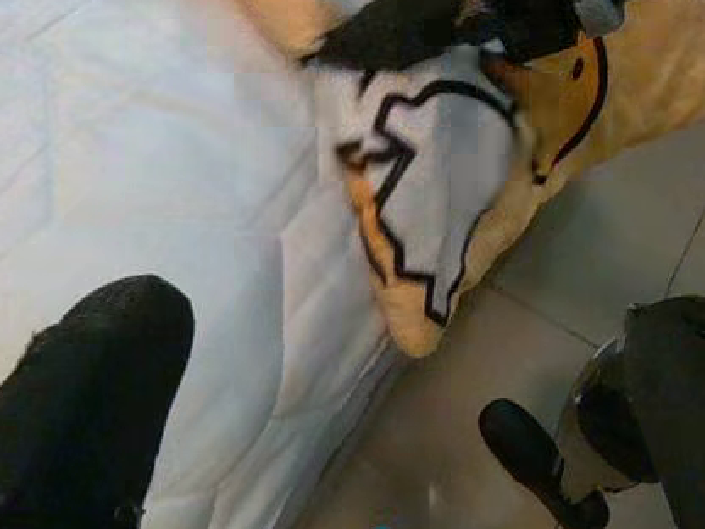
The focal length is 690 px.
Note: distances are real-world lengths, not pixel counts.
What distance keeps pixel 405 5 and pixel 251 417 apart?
0.173 metres

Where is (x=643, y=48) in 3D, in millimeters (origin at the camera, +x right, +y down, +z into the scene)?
(168, -125, 397)

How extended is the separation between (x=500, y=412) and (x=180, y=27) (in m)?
0.621

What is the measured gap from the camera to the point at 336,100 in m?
0.305

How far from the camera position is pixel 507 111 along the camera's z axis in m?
0.326

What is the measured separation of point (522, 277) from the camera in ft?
2.933

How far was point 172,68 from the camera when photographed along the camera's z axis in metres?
0.291

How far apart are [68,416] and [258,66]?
0.826 feet

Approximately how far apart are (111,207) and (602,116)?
0.953 feet

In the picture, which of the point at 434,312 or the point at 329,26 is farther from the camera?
the point at 434,312

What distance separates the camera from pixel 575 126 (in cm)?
40.1

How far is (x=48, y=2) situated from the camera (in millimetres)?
296

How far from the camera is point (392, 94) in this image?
0.982ft

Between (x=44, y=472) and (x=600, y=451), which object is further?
(x=600, y=451)

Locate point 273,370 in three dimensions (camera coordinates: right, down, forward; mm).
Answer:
(-33, 44, 288)

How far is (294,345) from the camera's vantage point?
294 millimetres

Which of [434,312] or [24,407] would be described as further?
[434,312]
